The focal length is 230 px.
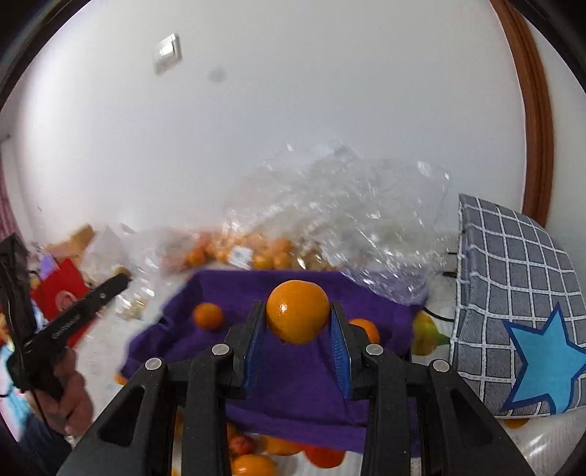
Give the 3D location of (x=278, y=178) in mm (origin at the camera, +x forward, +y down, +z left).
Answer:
(401, -132, 36)

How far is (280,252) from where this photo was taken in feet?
1.297

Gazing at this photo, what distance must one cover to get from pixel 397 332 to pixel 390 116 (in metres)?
0.359

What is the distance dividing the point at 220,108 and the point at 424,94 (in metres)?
0.405

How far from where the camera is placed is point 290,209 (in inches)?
16.14

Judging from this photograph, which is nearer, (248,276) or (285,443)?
(285,443)

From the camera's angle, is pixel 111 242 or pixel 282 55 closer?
pixel 282 55

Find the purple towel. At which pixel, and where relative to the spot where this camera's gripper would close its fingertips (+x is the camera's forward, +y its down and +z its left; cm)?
(293, 395), offset (6.4, 11.0, 0.5)

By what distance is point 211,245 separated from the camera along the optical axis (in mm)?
474

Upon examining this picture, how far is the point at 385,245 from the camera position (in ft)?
0.960

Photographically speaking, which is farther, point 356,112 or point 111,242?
point 111,242

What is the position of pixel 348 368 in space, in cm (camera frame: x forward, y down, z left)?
(7.1, 4.2, -1.8)

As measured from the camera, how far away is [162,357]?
24.9 centimetres

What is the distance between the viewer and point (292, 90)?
1.140 ft

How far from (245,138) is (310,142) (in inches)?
5.26

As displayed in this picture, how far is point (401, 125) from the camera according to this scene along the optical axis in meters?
0.338

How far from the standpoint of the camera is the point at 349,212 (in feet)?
1.081

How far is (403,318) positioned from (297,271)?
0.162m
